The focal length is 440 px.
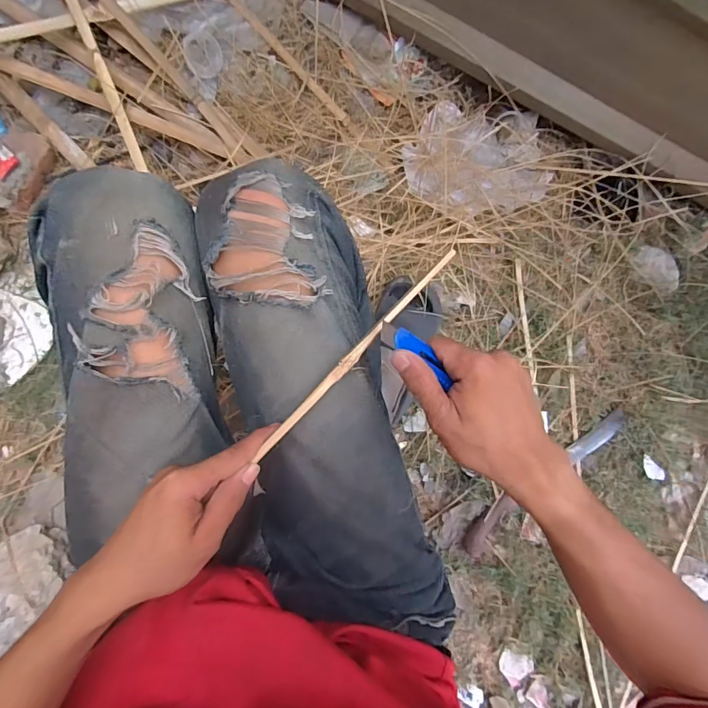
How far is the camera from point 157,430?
0.35 metres

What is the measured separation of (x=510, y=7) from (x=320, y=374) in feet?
2.59

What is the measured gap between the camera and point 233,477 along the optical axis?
13.16 inches

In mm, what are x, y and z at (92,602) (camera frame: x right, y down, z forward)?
(-175, 166, 289)

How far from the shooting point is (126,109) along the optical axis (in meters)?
0.73

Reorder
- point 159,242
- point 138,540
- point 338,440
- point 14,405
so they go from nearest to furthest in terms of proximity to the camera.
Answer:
point 138,540 → point 159,242 → point 338,440 → point 14,405

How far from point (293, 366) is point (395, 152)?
644 millimetres

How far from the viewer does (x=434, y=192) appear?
81.2cm

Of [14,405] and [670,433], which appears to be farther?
[670,433]

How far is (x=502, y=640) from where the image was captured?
769mm

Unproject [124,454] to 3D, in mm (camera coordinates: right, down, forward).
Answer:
(-186, 82, 353)

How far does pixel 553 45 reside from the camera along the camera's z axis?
78.3cm

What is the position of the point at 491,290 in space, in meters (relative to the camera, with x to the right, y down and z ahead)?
(0.262, -0.122, 0.840)

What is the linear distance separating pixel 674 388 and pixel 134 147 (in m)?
1.04

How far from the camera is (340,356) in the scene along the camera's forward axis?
36.2cm

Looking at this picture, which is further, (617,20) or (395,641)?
(617,20)

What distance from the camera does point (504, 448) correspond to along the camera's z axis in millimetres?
324

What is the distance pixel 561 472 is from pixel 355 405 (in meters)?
0.17

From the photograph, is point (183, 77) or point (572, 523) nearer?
point (572, 523)

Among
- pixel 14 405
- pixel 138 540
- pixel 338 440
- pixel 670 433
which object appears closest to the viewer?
pixel 138 540

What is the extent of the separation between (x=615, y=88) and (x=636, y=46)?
0.07 meters

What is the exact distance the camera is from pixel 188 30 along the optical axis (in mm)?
774

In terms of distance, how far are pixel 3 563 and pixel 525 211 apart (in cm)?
106.2
